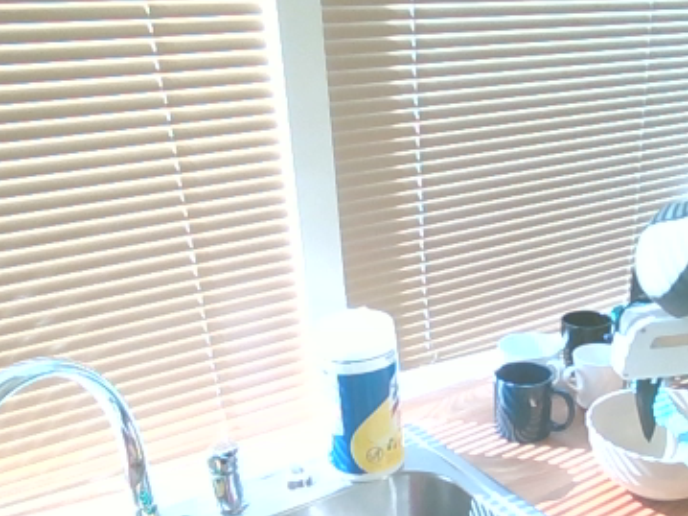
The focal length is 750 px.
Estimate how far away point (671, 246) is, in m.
0.624
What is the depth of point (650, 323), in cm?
78.4
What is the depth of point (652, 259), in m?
0.644
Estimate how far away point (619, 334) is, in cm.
80.1
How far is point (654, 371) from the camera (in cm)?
81.5
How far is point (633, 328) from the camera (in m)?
0.785
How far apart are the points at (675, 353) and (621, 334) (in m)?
0.065
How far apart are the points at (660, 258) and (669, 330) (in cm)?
17.7
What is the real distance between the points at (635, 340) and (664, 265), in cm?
17.0
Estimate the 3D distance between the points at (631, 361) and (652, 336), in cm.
3.4
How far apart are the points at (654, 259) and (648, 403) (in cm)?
25.3
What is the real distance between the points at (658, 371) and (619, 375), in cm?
4.3
